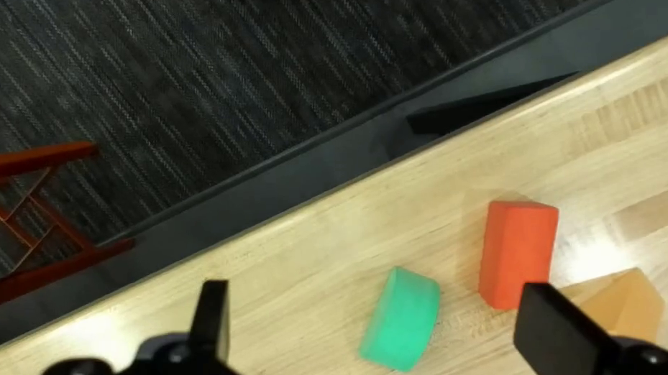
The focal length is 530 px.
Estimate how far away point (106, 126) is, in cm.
142.3
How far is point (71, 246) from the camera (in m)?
1.433
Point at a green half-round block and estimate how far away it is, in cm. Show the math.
Pixel: (397, 337)
Edge pixels: (385, 366), (421, 276)
Span in pixels = √((421 - 385)² + (366 - 276)²) = 97 px
Real span ≈ 7.5 cm
Depth = focal length × real span / span in pixels = 530 × 7.5 / 97 = 41.0 cm
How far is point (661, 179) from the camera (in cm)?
39.6
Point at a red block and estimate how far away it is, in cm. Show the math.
Pixel: (522, 222)
Edge pixels: (509, 308), (525, 202)
Span in pixels = √((525 - 509)² + (308 - 202)²) = 107 px
Real span ≈ 7.7 cm
Depth = focal length × real span / span in pixels = 530 × 7.7 / 107 = 38.1 cm
